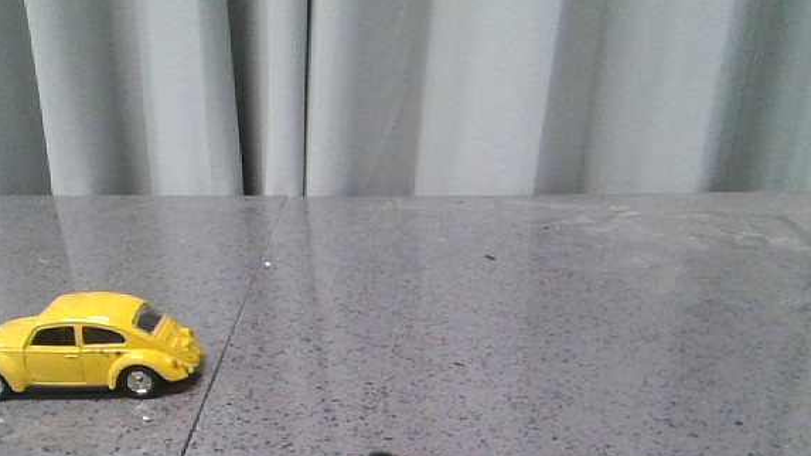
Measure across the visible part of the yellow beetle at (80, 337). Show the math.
Real span ≈ 4.8 cm
Opposite edges: (80, 292), (82, 387)
Apparent span = √((82 − 80)² + (387 − 292)²) = 95 px
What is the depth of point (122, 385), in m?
0.324
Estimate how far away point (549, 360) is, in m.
0.360
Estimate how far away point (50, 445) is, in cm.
29.3
